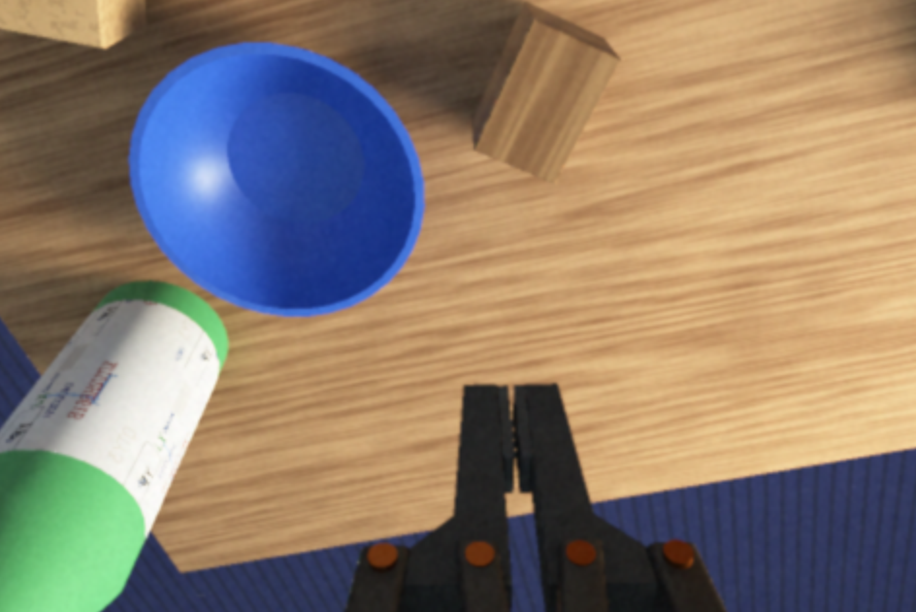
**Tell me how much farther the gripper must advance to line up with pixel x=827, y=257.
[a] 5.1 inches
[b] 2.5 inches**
[a]

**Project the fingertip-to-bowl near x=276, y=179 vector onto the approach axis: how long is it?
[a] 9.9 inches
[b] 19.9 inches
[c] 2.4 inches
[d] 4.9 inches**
[d]

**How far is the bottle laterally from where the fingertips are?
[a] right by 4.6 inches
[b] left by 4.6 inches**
[b]

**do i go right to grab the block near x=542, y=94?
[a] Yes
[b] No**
[a]

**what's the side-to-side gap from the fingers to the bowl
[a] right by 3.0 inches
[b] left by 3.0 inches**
[b]

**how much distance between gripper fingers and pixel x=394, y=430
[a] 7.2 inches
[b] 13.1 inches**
[a]

